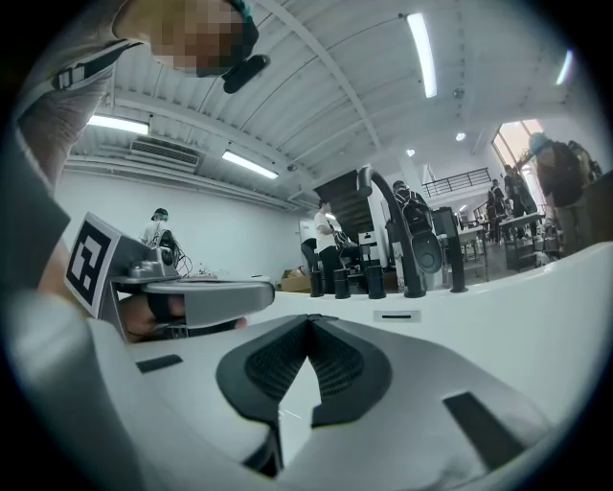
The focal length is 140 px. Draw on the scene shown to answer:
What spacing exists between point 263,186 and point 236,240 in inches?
63.90

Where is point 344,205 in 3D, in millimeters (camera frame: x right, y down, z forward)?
(1102, -1152, 4184)

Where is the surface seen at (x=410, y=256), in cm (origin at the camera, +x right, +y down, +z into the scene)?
(24.9, 3.0, 30.7)

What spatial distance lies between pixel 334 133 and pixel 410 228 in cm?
212.0

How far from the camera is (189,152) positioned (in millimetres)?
1940

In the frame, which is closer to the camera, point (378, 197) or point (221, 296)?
point (221, 296)

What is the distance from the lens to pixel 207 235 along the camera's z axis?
2.76 metres

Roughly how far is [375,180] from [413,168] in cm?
282.8

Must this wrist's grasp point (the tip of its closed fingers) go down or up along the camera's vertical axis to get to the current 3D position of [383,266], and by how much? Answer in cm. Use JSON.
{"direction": "down", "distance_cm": 38.8}

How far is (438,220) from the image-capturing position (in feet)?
6.89

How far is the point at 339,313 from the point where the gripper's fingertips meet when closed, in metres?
0.32

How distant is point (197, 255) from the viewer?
253.1cm

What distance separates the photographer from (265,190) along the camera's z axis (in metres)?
3.90

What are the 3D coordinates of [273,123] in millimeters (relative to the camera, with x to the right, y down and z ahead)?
(-545, -1936, 1891)

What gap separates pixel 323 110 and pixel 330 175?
1.57 m

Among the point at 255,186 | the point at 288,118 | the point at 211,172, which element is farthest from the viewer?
the point at 255,186

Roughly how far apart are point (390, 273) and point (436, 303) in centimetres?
250.6

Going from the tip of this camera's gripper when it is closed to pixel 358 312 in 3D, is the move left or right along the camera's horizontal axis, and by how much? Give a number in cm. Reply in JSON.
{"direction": "right", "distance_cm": 14.0}

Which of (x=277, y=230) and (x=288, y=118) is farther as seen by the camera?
(x=277, y=230)

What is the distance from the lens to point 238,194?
3.16 m

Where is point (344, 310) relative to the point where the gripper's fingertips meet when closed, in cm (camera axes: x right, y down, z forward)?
(10.8, 12.9, 26.5)

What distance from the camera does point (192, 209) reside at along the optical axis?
2560mm

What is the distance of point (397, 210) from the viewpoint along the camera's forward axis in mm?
326

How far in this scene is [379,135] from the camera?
228.7 cm

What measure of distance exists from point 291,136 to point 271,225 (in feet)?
8.30

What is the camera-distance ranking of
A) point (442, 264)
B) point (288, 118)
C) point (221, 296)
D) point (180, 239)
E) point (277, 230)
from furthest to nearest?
point (277, 230)
point (180, 239)
point (288, 118)
point (442, 264)
point (221, 296)

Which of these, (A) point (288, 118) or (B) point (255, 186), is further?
(B) point (255, 186)
